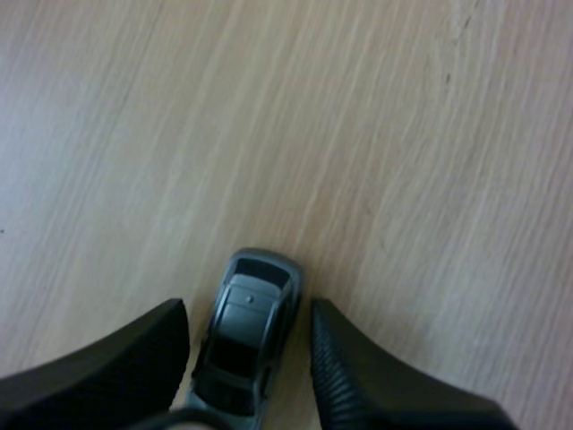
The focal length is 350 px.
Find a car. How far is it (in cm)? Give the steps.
Pixel: (257, 300)
Endpoints: (208, 326), (282, 349)
Apparent size = √((282 − 208)² + (349 − 326)²) = 77 px
True size ≈ 2.5 cm
Depth = focal length × true size ÷ apparent size = 350 × 2.5 ÷ 77 = 11.4 cm
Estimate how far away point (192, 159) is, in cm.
13.2
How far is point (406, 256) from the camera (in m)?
0.12
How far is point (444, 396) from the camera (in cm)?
6.3
